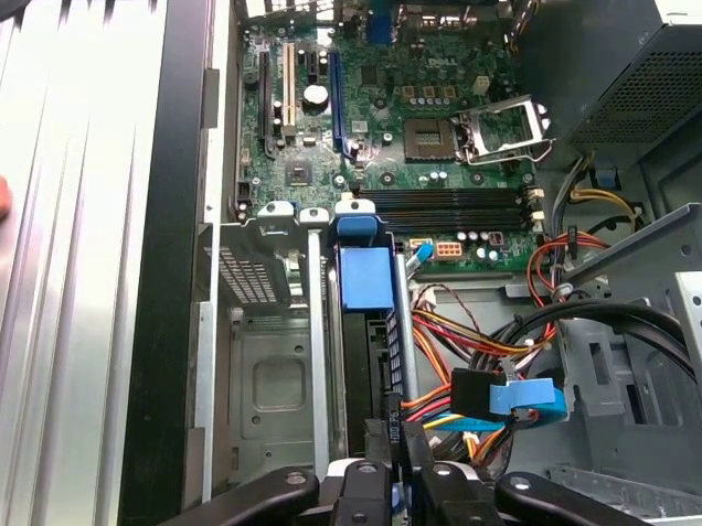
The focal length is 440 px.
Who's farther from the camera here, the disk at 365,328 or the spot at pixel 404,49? spot at pixel 404,49
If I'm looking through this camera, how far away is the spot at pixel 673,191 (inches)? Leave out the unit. 14.0
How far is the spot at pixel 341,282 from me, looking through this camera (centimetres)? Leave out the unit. 18.1
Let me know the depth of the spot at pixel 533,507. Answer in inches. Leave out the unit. 3.8
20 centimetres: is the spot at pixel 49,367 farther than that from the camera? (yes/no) Yes
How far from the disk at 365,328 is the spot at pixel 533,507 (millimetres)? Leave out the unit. 93
